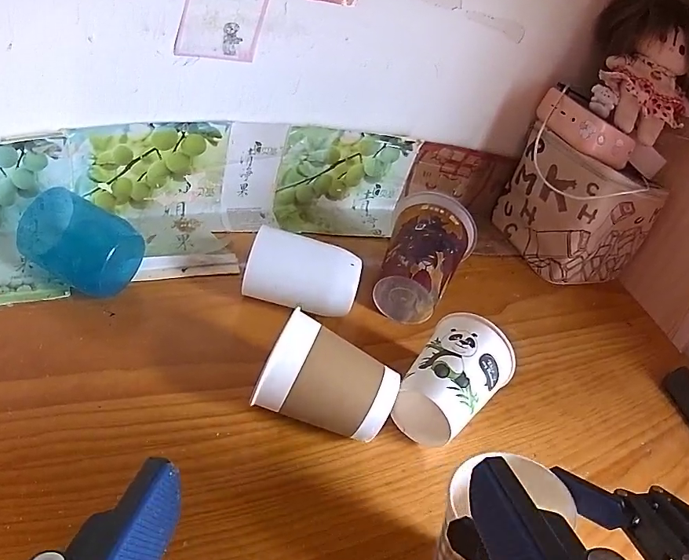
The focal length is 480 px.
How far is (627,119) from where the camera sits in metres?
0.492

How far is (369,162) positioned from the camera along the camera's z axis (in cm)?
51.6

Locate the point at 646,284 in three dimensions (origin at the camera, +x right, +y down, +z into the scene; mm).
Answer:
(439, -6, 606)

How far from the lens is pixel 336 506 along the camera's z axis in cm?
27.4

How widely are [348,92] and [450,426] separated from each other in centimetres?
32.8

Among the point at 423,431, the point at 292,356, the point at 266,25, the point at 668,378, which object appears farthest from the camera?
the point at 668,378

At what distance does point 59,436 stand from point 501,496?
10.73 inches

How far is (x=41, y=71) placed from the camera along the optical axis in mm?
316

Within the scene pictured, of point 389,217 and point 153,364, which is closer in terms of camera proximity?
point 153,364

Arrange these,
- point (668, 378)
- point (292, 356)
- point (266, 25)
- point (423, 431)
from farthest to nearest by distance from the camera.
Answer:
point (668, 378) > point (266, 25) > point (423, 431) > point (292, 356)

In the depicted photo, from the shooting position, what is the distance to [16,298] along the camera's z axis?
12.87 inches

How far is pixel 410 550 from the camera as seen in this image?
0.262 meters

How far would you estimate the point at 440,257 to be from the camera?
16.34 inches

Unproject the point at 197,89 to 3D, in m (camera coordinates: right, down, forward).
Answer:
(-0.127, -0.172, 0.392)

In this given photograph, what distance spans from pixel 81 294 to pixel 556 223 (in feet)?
1.675

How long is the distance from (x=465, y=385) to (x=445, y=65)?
0.342 m

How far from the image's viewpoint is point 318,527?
261mm

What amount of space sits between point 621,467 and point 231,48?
1.661ft

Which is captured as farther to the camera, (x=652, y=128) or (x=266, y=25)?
(x=652, y=128)

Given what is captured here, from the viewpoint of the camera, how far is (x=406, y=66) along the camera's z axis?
0.458 metres

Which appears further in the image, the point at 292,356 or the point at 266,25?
the point at 266,25

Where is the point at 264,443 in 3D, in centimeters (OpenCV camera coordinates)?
(-5.2, 10.5, 29.8)
